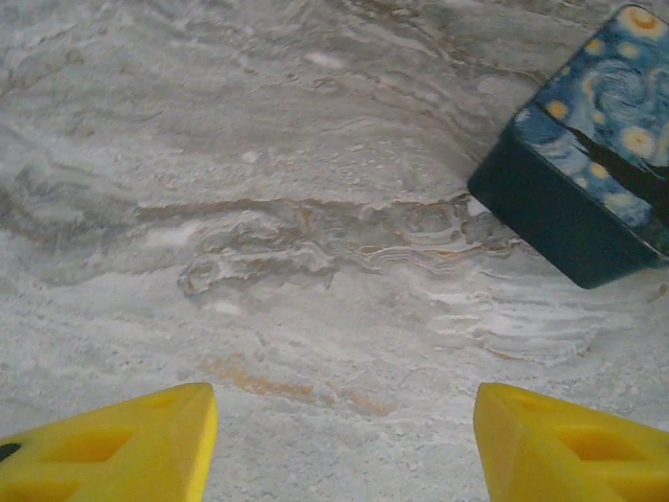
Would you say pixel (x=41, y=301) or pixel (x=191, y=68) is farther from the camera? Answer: pixel (x=191, y=68)
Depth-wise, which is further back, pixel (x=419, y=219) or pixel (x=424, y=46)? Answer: pixel (x=424, y=46)
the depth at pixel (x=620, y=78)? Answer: 0.275 meters
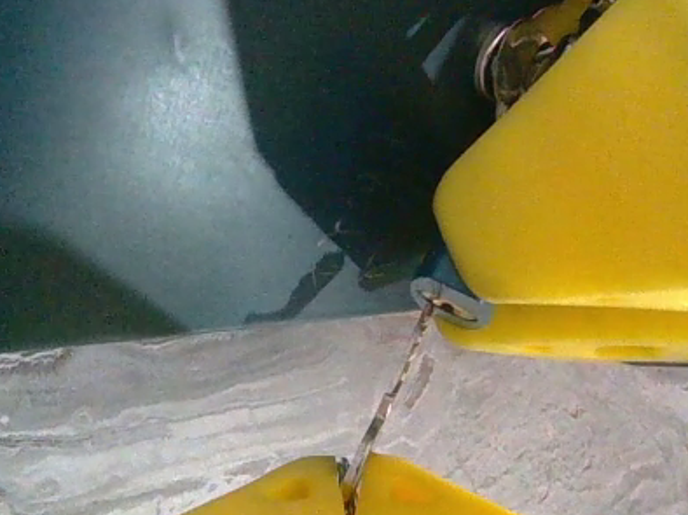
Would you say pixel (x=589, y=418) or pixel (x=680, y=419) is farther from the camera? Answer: pixel (x=680, y=419)
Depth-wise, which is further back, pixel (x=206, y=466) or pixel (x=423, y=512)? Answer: pixel (x=206, y=466)
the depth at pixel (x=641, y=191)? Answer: 0.067 meters
